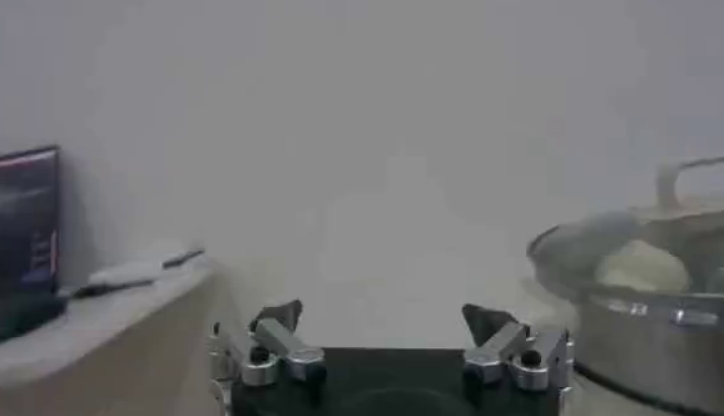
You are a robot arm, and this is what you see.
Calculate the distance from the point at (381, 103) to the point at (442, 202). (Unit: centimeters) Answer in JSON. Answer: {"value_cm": 12.5}
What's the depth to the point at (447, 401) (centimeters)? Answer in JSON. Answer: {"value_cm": 11.6}
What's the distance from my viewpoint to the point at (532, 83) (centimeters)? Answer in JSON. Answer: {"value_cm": 44.2}
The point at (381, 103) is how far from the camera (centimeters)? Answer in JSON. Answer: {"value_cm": 44.5}
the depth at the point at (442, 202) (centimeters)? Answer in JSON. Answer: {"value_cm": 44.7}
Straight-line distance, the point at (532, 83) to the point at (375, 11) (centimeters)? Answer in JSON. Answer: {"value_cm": 18.5}
